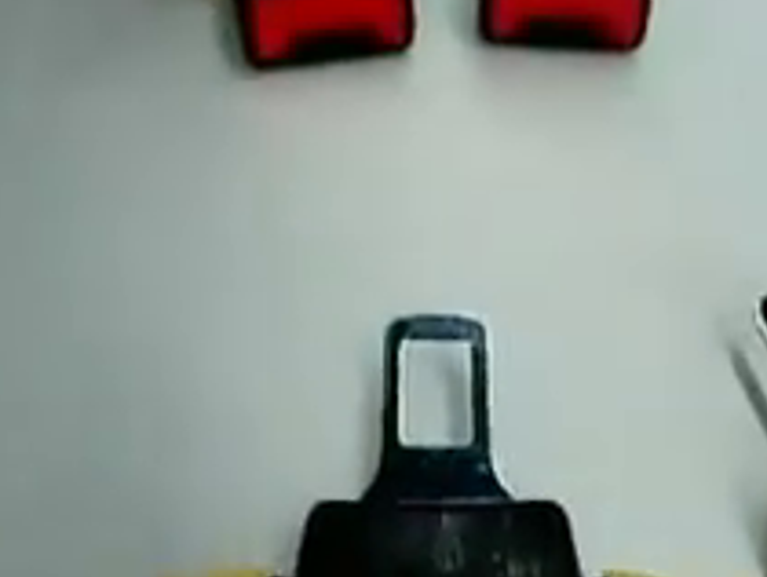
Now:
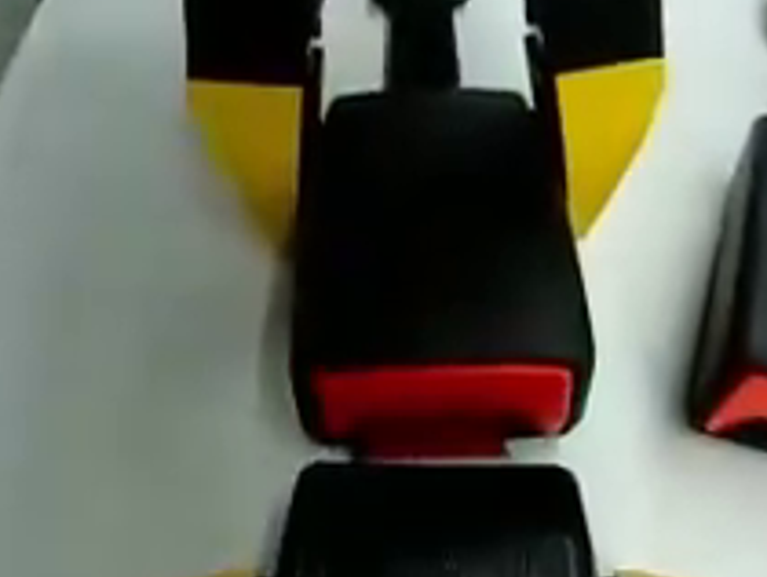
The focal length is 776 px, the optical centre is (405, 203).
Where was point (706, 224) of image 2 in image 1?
out of view
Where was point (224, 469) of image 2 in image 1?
[186, 117]
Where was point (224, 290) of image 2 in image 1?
[168, 33]
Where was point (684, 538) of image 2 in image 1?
[501, 96]
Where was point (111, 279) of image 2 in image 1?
[89, 47]
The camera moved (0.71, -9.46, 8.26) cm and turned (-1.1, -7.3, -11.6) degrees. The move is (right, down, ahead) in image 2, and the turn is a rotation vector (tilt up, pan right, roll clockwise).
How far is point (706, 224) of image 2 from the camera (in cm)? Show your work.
Same point in image 1: out of view, so can't triangulate
Depth by eye ≈ 18.5 cm
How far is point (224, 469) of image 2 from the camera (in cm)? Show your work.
Same point in image 1: (186, 117)
Lens distortion: too large to triangulate
Depth by eye ≈ 14.9 cm
